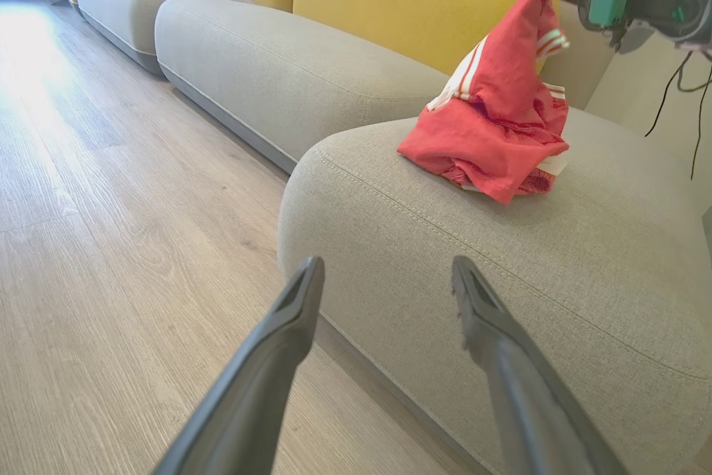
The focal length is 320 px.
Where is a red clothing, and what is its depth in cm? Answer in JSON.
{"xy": [497, 142], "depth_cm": 32.0}
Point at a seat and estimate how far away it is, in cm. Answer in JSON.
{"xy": [504, 276], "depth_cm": 31.1}
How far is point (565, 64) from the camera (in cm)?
115.0
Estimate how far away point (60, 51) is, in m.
1.435
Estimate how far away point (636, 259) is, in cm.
33.1
